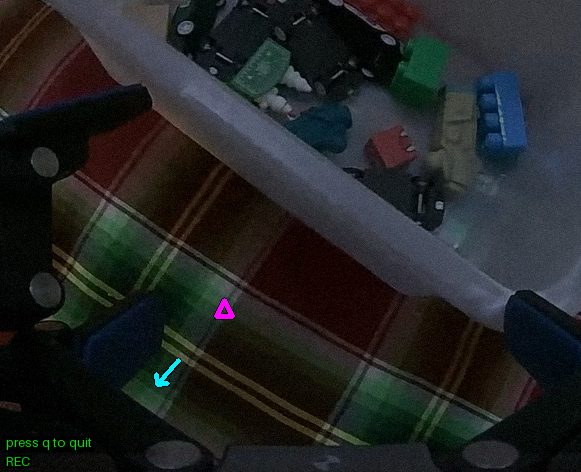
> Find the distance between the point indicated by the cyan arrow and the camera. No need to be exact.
Estimated at 26 cm.
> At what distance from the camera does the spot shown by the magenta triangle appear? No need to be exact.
It's 27 cm away.
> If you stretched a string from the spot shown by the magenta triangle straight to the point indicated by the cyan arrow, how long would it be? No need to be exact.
5 cm or so.
